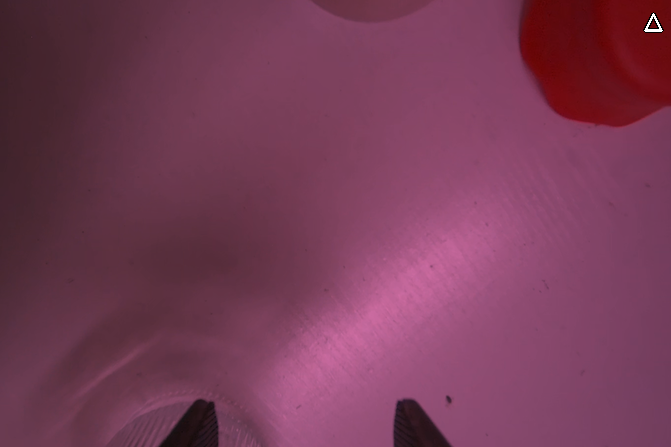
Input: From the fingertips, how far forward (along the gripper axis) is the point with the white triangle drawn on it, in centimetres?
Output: 4.8
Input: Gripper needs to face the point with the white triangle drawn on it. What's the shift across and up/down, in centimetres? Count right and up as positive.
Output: 10.1, 9.6
